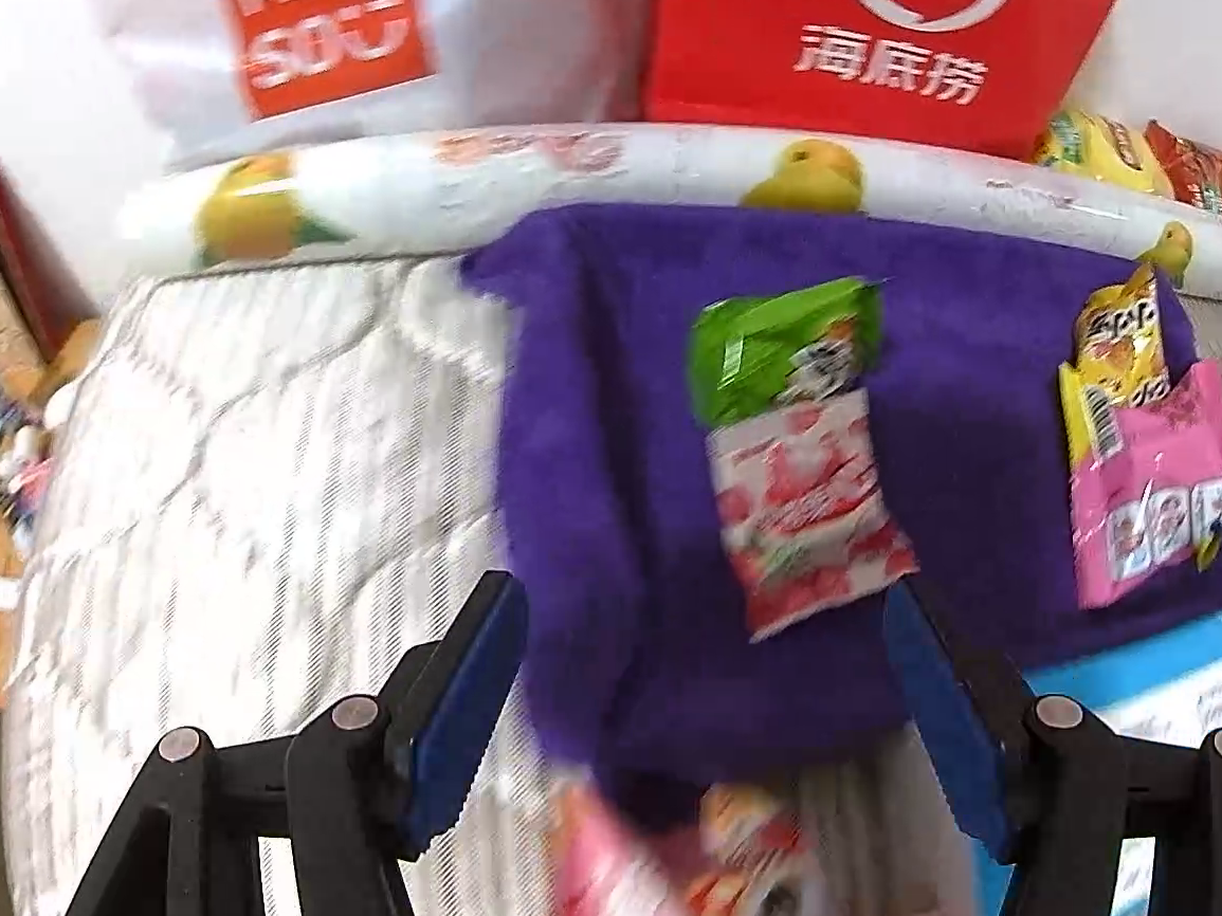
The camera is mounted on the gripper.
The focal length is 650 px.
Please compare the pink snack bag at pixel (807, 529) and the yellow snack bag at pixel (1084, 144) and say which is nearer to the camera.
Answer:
pink snack bag
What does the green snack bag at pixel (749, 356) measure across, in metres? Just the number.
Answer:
0.037
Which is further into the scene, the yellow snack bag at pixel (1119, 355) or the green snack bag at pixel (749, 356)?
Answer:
yellow snack bag
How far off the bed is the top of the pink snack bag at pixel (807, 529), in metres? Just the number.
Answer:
0.067
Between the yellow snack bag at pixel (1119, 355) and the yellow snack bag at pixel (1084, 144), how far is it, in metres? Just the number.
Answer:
0.196
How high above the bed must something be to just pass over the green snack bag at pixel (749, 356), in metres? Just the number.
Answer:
0.070
